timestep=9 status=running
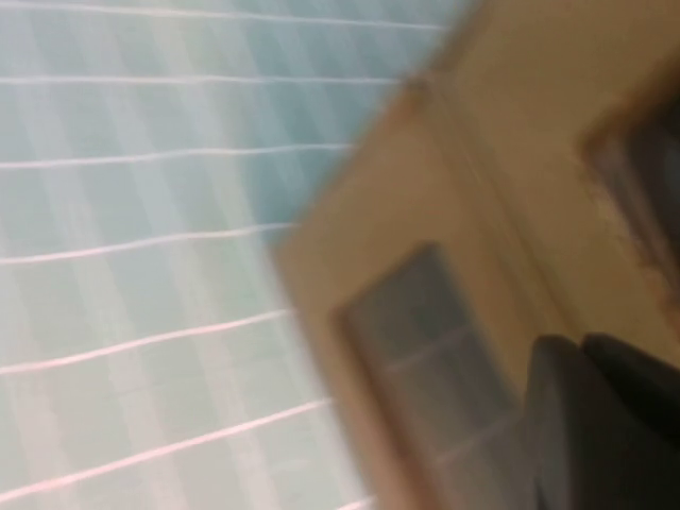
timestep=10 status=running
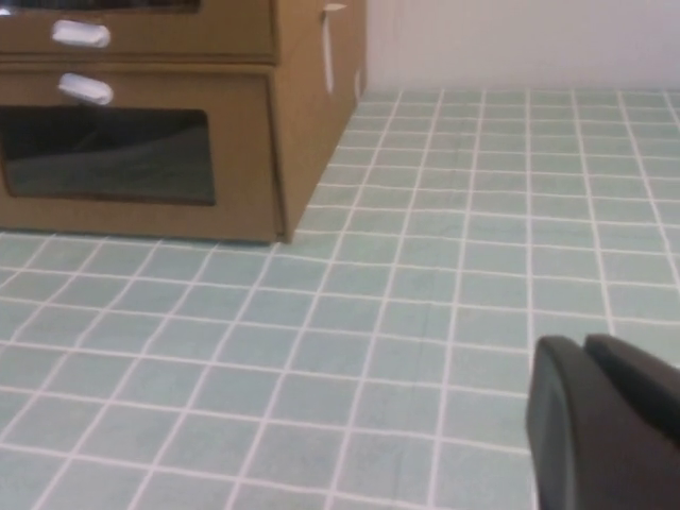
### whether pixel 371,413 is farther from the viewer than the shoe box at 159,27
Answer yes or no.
no

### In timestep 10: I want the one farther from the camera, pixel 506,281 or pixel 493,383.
pixel 506,281

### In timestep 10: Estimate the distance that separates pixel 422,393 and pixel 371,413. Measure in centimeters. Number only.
3.3

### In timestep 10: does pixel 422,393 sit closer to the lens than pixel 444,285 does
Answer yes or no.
yes

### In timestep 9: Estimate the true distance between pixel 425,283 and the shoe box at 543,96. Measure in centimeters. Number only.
9.3

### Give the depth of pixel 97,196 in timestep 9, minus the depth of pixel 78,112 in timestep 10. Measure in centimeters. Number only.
-16.0

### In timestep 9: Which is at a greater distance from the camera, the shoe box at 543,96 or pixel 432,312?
pixel 432,312

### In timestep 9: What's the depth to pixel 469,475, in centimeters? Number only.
26.8

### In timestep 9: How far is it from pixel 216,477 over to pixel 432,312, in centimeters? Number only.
12.5

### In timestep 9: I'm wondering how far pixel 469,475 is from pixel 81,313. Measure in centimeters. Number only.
18.8

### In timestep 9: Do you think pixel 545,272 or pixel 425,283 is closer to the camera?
pixel 545,272

